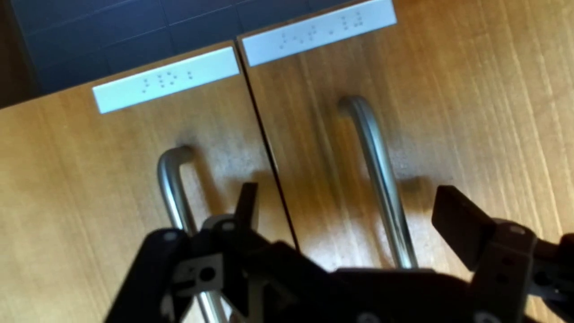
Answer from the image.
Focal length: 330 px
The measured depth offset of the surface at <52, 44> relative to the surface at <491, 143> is 31.0 cm.
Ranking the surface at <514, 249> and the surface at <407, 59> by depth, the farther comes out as the surface at <407, 59>.
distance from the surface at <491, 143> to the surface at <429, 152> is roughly 3.1 cm
